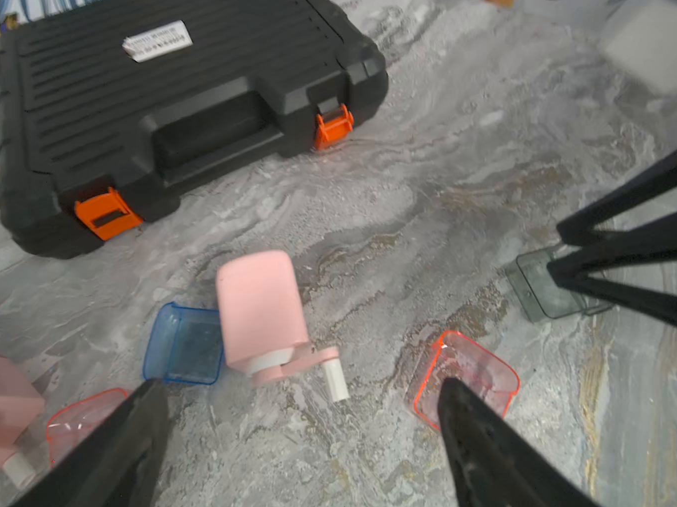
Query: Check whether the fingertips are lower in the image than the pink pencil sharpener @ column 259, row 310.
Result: yes
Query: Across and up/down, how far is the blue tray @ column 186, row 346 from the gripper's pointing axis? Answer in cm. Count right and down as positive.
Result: (-9.8, 13.3)
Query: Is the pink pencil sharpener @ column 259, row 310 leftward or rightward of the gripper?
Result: left
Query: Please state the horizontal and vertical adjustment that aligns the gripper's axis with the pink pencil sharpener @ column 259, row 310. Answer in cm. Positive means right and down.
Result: (-2.8, 6.2)
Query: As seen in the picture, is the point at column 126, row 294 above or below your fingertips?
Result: above
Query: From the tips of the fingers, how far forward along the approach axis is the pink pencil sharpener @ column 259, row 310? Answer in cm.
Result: 10.1
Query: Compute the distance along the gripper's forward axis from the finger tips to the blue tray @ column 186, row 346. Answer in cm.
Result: 13.8
